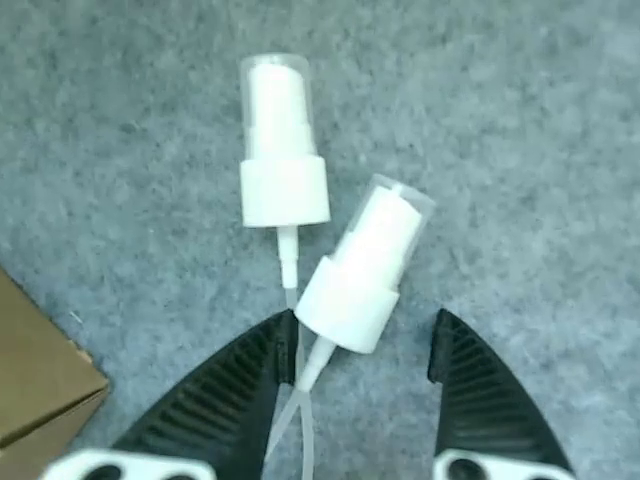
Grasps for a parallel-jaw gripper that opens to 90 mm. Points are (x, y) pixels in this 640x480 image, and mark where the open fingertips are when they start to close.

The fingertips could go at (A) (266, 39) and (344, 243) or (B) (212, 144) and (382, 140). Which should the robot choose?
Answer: B

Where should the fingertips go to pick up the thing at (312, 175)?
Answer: [[219, 144], [373, 131]]

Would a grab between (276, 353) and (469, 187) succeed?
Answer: Yes

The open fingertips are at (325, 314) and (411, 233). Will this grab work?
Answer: No

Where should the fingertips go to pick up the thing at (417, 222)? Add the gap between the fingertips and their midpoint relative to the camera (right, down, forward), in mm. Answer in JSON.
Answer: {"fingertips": [[338, 413], [398, 117]], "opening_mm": 81, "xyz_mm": [10, 8, 121]}

